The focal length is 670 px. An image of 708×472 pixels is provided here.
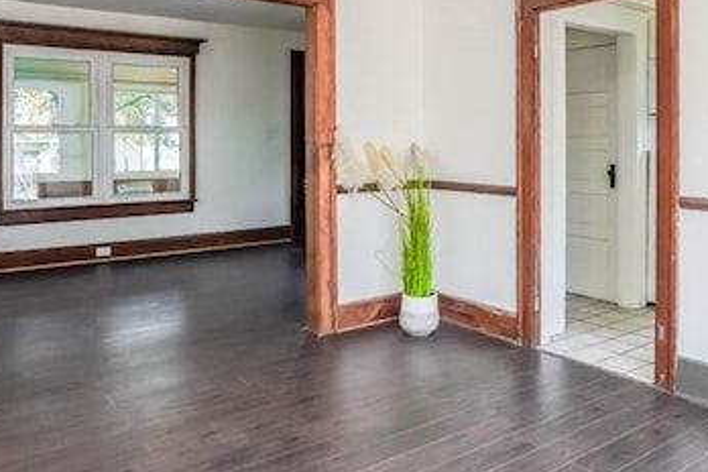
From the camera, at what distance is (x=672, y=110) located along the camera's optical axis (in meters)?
3.01

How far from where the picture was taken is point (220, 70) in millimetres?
7714

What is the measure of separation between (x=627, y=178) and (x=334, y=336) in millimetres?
2361

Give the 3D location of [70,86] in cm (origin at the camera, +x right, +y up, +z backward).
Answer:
(-278, 152, -708)

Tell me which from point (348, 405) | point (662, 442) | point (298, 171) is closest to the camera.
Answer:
point (662, 442)

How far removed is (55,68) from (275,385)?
487 centimetres

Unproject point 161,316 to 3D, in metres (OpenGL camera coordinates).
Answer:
(-1.31, -0.54, -5.04)

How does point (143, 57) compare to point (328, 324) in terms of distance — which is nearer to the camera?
point (328, 324)

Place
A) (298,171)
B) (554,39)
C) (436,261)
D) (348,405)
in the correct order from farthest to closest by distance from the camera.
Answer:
(298,171), (436,261), (554,39), (348,405)

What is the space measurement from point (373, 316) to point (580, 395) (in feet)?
5.71

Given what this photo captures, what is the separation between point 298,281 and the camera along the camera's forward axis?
609cm

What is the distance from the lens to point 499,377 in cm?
354

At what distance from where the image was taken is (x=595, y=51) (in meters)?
4.80

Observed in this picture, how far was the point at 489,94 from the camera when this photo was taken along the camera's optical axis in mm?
4149

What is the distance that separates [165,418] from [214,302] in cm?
222

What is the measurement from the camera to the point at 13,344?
14.7ft

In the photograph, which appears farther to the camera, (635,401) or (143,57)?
(143,57)

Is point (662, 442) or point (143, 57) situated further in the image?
point (143, 57)

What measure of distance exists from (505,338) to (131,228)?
4.63m

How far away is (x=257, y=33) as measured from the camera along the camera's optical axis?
786cm

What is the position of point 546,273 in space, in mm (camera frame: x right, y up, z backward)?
(1180, -231, -4044)

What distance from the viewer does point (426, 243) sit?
4317mm

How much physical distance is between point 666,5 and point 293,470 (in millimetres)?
2619
